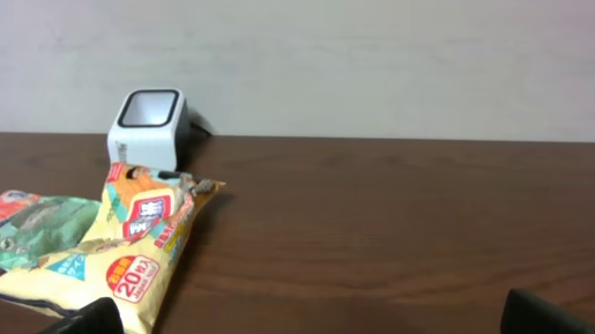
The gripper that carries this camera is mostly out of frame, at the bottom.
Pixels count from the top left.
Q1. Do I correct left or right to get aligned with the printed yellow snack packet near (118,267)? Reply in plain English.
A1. left

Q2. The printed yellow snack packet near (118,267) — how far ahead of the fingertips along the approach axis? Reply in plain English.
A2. It's 6.5 inches.

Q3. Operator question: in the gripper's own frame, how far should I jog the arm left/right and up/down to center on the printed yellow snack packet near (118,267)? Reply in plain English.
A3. Move the gripper 5.7 inches to the left and 4.0 inches down.

